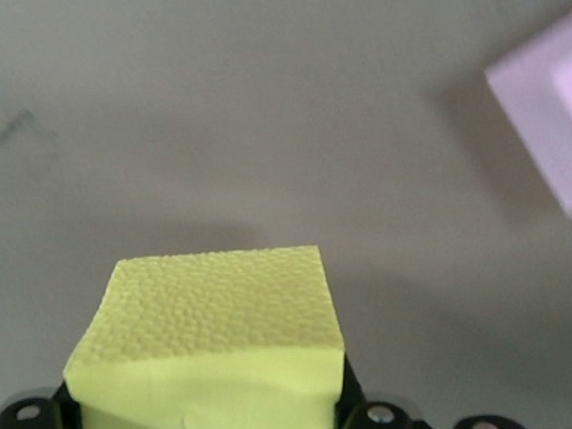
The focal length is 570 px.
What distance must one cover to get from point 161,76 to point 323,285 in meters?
0.117

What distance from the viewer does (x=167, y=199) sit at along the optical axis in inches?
8.94

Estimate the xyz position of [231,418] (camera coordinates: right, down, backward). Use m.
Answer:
(-0.012, 0.042, -0.121)

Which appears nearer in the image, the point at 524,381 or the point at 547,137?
the point at 547,137

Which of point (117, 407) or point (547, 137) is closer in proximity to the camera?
point (117, 407)

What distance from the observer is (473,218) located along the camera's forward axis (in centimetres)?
22.4

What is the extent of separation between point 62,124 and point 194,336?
0.137 metres

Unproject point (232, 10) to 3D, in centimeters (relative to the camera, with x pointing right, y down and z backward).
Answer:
(-2.0, -7.8, -20.9)

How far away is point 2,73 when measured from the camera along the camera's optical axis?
0.219 m

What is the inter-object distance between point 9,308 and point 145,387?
15.5 cm

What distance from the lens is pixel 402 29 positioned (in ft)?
0.683

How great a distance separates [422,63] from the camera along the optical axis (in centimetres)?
21.1

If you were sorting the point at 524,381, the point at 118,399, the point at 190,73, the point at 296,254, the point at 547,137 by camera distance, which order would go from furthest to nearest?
1. the point at 524,381
2. the point at 190,73
3. the point at 547,137
4. the point at 296,254
5. the point at 118,399

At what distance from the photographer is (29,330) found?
0.244 m

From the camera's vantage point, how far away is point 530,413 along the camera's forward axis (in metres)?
0.242

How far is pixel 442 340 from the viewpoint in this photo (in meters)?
0.236

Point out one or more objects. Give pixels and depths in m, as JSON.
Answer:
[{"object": "yellow cube", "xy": [206, 374], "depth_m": 0.118}]

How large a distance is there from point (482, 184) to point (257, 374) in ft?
0.451
